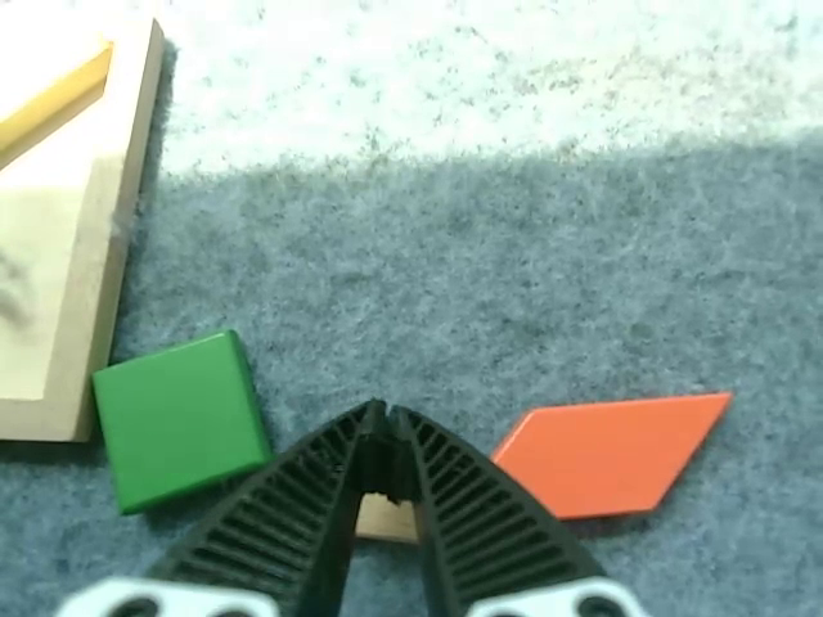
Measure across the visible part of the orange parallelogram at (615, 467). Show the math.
Real span ≈ 2.5 cm
Endpoints: (610, 402), (619, 515)
Apparent span = √((619 − 610)² + (515 − 402)²) = 113 px
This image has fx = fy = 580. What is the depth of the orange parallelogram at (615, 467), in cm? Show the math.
Depth = focal length × real span ÷ apparent span = 580 × 2.5 ÷ 113 = 12.8 cm
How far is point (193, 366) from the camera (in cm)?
14.0
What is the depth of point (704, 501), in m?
0.14
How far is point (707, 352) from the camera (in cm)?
14.9
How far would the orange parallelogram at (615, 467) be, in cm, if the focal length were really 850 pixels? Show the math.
Depth = focal length × real span ÷ apparent span = 850 × 2.5 ÷ 113 = 18.8 cm
